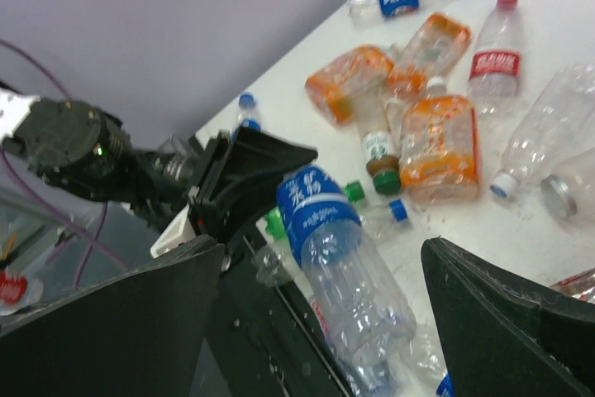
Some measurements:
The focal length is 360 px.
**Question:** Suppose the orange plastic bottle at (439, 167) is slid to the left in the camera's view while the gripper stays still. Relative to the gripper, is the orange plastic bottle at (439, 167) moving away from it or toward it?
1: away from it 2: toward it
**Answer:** 2

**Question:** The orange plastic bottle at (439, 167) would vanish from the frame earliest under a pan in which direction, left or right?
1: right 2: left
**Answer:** 2

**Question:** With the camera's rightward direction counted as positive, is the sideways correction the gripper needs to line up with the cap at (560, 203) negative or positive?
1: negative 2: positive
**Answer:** 2

